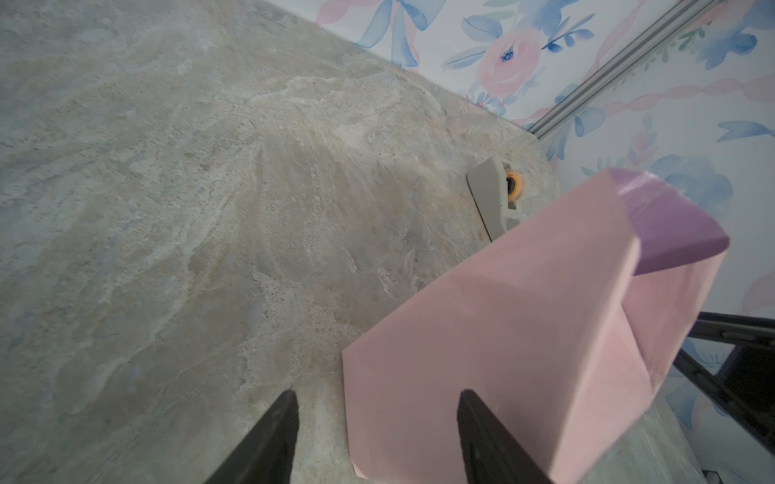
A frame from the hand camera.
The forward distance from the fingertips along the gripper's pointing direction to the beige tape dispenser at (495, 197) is 31.2 centimetres.
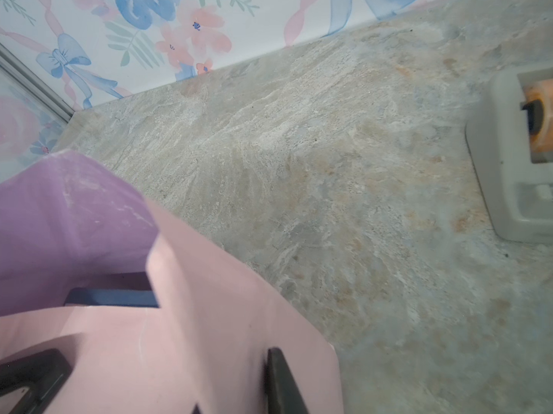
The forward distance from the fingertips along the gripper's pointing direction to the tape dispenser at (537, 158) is 11.0 centimetres.
